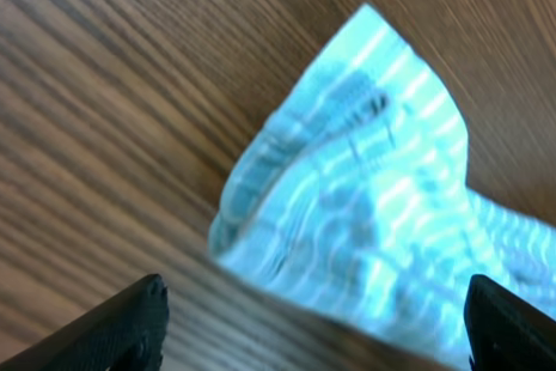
Query: Do you need to move left to be aligned with the garment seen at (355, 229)? Yes or no?
Result: No
